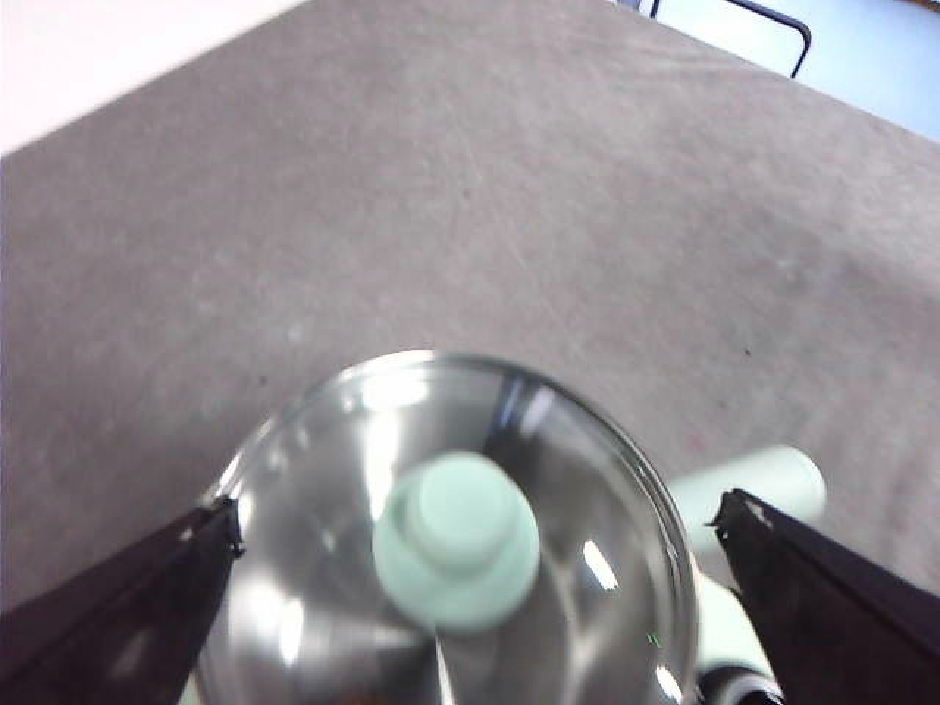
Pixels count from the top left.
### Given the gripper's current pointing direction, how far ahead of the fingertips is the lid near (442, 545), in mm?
46 mm

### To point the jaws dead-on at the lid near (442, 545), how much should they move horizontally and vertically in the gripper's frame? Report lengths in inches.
left by 0.4 in / down by 1.6 in

